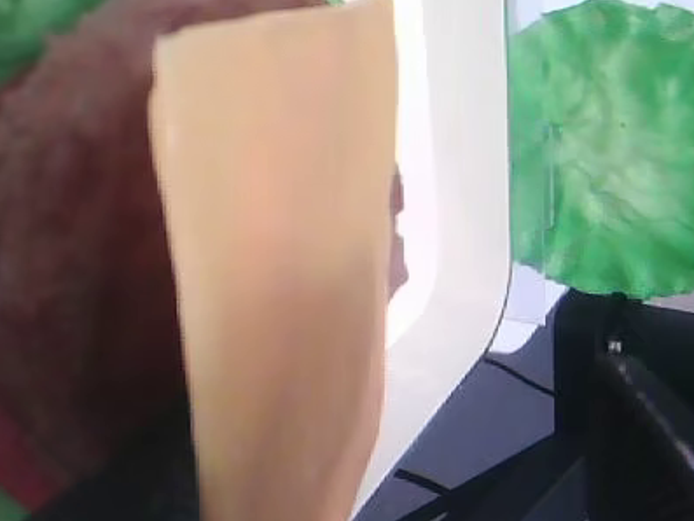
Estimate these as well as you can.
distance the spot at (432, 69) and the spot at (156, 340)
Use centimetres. 16.8 cm
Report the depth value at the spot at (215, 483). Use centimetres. 9.2 cm
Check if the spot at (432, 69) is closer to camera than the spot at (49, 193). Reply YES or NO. NO
